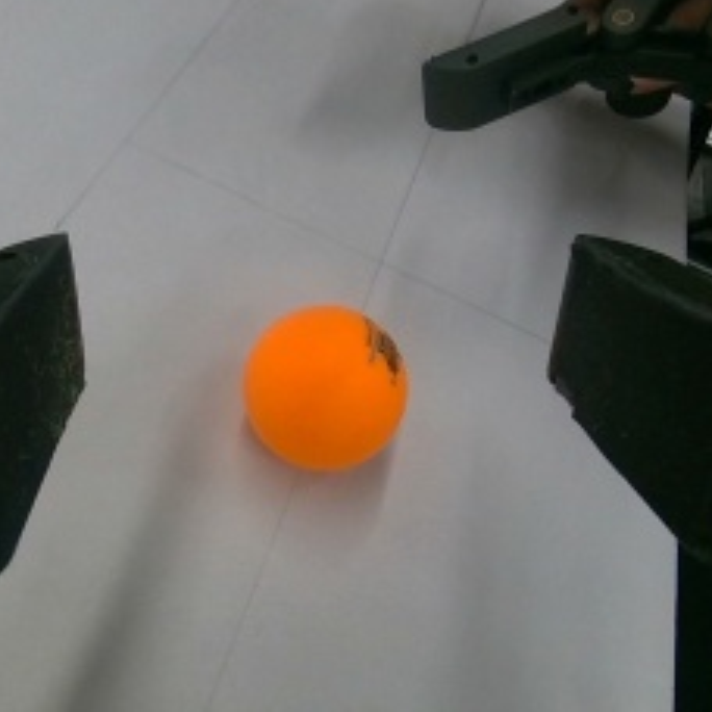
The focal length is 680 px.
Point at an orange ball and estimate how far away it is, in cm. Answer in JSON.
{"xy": [326, 376], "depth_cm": 15.0}
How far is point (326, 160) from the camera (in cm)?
24.0
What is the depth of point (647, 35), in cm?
16.7
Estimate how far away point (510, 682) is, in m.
0.16
